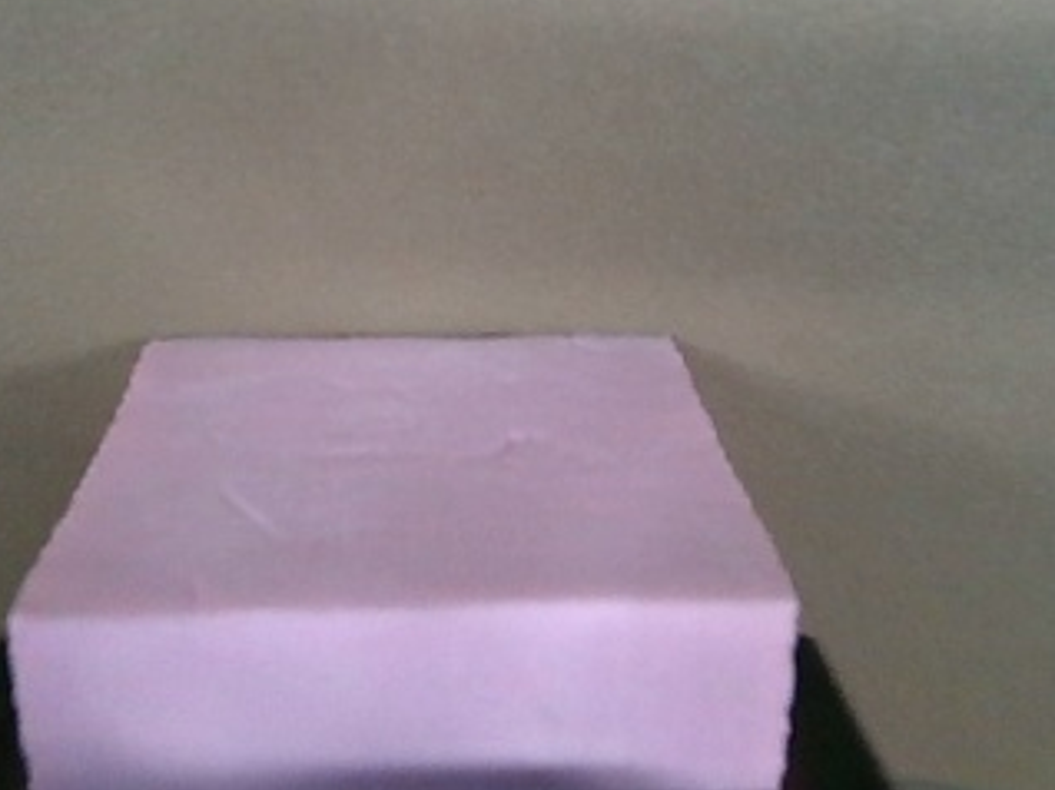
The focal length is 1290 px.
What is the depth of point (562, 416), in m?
0.14
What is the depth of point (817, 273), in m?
0.16
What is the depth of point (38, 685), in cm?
10.6
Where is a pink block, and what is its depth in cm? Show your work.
Location: (406, 629)
Edge pixels: (14, 673), (791, 673)
Size in the image = 791 - 14 = 777 px
Actual size ≈ 6.6 cm
Depth = focal length · actual size / size in the image = 1290 · 6.6 / 777 = 11.0 cm
